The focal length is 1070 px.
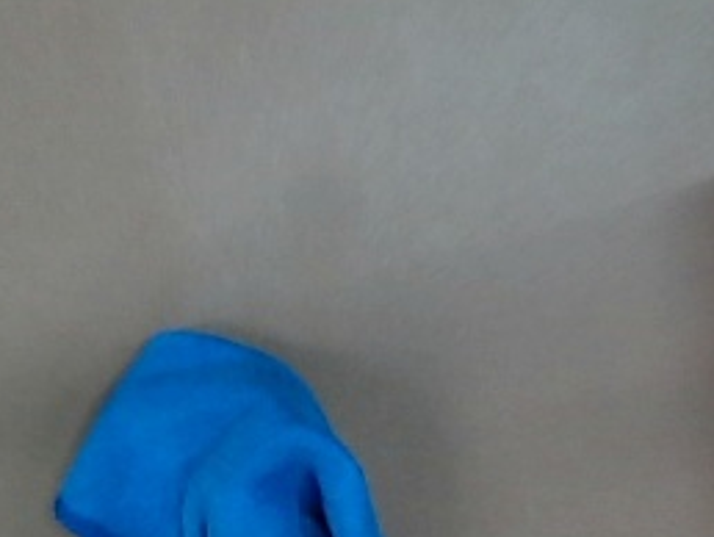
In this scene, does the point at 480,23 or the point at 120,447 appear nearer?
the point at 120,447

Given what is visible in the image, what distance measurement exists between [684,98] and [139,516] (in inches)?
7.83

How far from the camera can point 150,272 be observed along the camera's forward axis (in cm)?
31.6

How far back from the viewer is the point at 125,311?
0.316m

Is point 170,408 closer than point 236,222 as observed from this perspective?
Yes

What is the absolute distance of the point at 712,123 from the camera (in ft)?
1.062

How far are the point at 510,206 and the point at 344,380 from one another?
71mm

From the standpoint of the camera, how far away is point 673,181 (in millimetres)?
324

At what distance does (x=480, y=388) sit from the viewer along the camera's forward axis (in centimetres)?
32.2

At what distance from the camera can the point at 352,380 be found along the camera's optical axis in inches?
12.61

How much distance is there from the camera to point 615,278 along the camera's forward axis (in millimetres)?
324

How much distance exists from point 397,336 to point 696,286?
90mm

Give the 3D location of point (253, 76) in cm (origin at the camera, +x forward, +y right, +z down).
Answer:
(31.6, -3.1, -5.6)

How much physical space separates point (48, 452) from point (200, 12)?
13.8cm

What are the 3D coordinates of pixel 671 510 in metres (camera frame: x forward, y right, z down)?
(0.327, 0.095, 0.074)

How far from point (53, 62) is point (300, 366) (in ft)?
0.376

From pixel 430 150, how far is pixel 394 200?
18 millimetres

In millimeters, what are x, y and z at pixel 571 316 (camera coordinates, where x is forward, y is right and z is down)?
(323, 63, 15)

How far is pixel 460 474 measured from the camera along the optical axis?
323 mm

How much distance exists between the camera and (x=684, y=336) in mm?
325

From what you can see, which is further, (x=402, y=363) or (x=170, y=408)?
(x=402, y=363)
